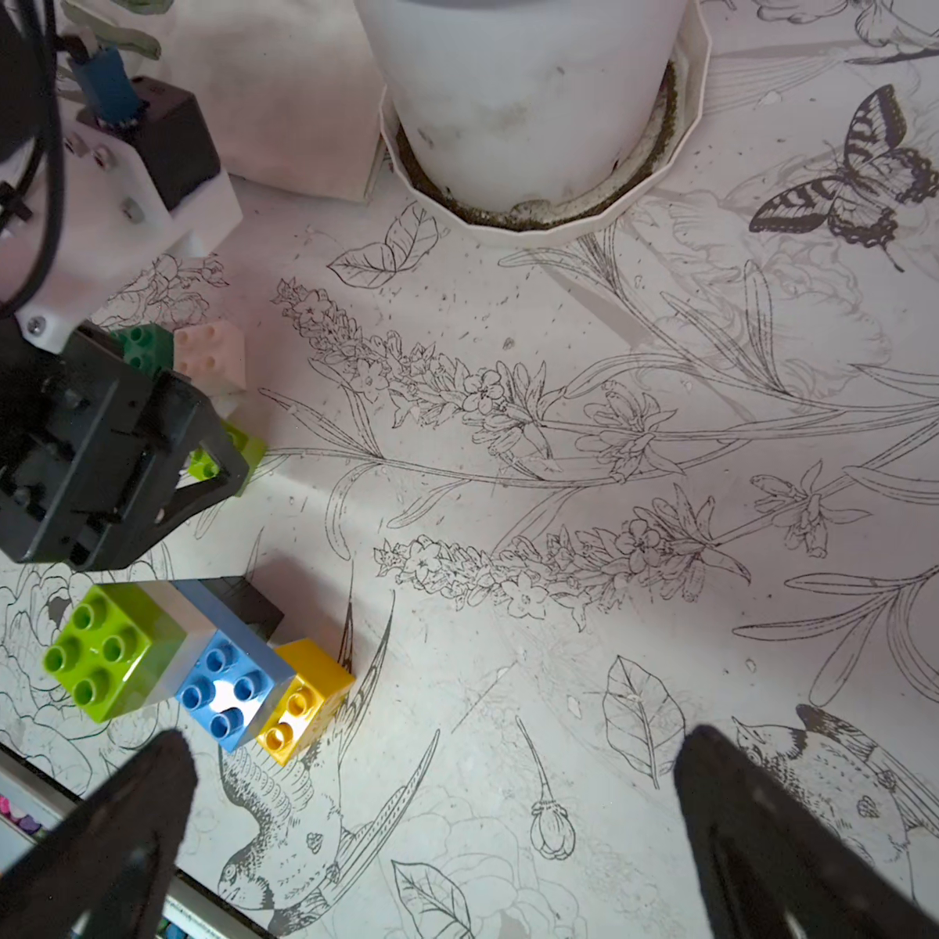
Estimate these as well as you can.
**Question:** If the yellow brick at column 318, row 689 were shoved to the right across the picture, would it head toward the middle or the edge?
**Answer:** The middle.

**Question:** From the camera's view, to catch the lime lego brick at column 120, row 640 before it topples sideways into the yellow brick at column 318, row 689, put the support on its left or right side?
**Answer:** Right.

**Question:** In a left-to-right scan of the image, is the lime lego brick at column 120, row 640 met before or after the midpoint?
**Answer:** Before.

